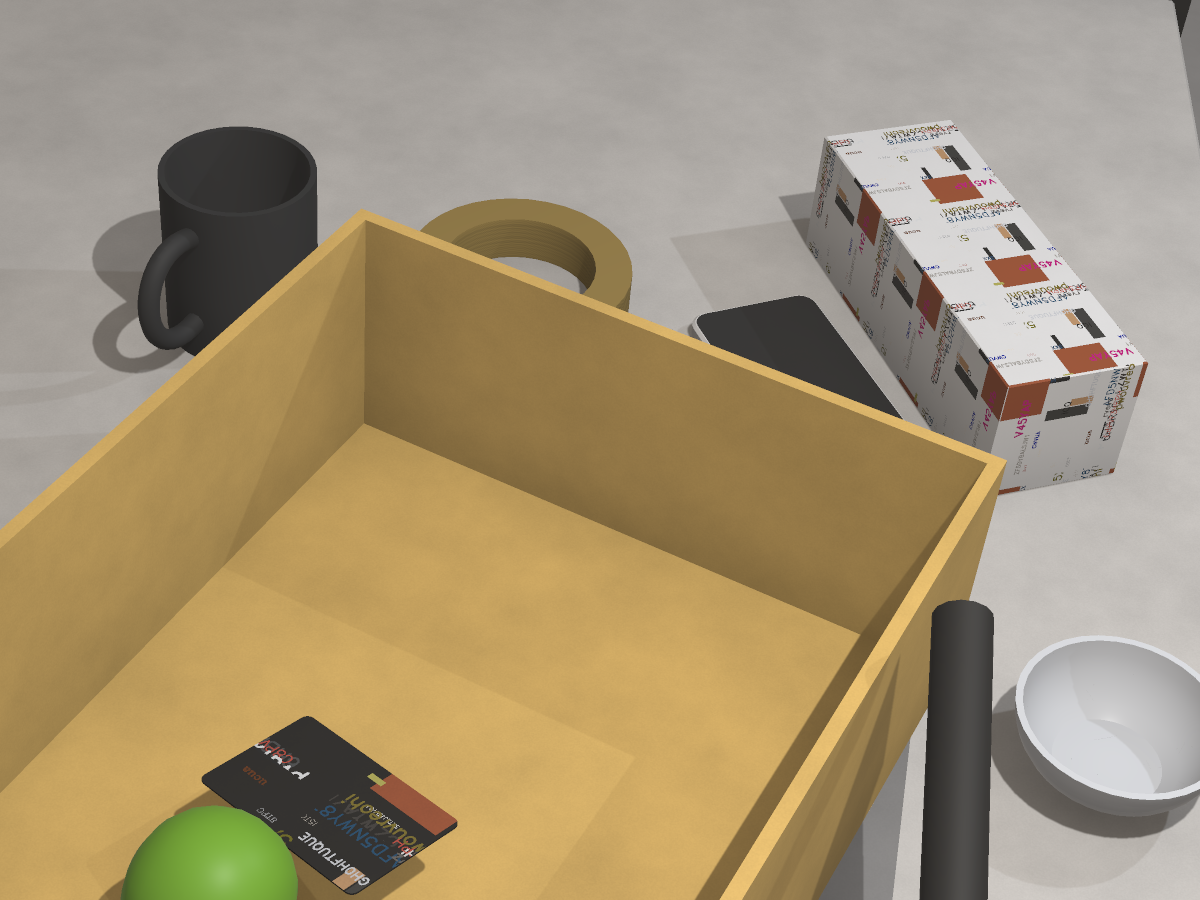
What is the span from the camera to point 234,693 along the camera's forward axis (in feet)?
2.91

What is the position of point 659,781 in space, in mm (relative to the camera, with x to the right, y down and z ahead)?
(24, 133, 869)

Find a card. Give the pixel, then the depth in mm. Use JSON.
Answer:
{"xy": [330, 804], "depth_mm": 805}

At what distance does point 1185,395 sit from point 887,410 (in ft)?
0.53

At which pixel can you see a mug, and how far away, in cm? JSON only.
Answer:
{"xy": [225, 245], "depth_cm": 99.7}

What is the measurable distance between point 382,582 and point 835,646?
19.7 centimetres

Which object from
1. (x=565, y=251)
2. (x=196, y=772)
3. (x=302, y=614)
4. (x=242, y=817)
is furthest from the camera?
(x=565, y=251)

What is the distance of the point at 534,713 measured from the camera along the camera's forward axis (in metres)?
0.89

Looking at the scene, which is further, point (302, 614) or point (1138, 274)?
point (1138, 274)

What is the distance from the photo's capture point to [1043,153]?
4.069ft

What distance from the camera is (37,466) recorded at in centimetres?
98.2

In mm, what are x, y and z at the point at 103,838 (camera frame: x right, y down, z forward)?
(-189, 148, 827)

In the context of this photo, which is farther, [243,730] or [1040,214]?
[1040,214]

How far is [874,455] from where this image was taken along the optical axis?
0.88 m

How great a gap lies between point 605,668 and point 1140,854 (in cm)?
22.9

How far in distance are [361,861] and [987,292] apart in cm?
42.3

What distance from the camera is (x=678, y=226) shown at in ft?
3.80

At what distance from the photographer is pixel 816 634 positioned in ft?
3.07

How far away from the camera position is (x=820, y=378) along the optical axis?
105.9cm
